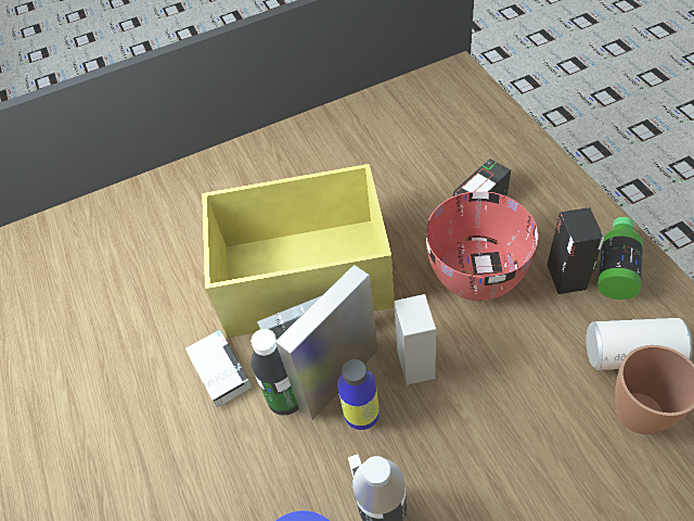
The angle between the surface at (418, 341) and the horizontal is 90°.
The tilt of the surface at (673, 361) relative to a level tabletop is 86°.
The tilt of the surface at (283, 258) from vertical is 90°.
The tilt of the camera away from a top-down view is 37°.
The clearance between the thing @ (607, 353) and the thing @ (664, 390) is 1.3 cm.
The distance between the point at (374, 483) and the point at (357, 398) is 13.9 cm.
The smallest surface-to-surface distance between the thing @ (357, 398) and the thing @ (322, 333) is 2.1 cm.
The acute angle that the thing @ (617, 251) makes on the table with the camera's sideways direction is 74°.
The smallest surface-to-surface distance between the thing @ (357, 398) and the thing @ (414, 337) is 5.0 cm.
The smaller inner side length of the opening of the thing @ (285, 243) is 16.7 cm.
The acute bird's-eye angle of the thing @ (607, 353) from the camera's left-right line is 0°.
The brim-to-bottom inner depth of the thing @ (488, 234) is 9.2 cm.
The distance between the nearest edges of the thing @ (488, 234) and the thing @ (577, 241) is 2.7 cm.
